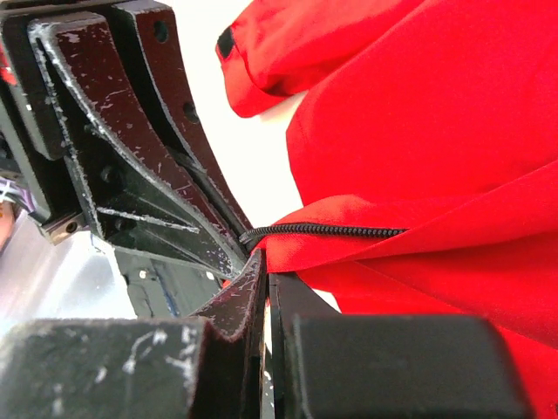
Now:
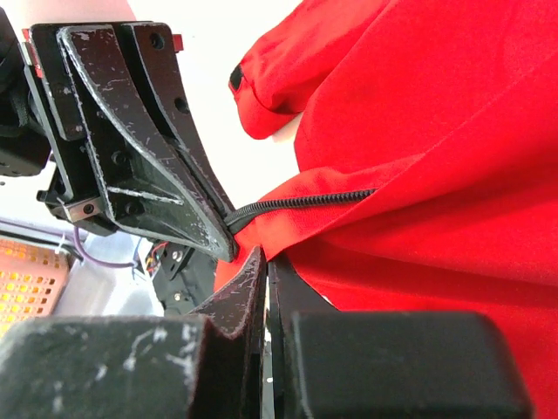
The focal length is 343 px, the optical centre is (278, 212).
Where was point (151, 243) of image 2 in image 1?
hidden
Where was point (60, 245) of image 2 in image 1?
[4, 193]
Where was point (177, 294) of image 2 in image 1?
[142, 272]
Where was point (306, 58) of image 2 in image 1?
[312, 38]
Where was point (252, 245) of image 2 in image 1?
hidden
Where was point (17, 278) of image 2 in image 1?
out of view
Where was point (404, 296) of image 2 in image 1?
hidden
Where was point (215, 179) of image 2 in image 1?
moved
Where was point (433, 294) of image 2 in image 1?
hidden
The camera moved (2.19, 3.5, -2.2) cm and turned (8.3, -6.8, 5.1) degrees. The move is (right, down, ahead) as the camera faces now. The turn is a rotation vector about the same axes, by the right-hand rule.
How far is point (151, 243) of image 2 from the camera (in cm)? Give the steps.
Match in image 1: hidden, so can't triangulate
Depth by eye: about 49.4 cm
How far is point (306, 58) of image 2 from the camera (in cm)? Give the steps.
Match in image 1: (312, 38)
Lens distortion: small
Corrected for the turn = (312, 38) rotated by (-8.3, 6.8, -5.1) degrees = (338, 90)
Parallax in x = 338 - 306 = 32 px
Pixels from centre = 338 - 278 = 60 px
Depth = (focal length * move right - pixels from centre * move ahead) / parallax = (343 * 2.19 - 60 * (-2.2)) / 32 = (751.17 - (-132)) / 32 = 883.17 / 32 = 27.6 cm
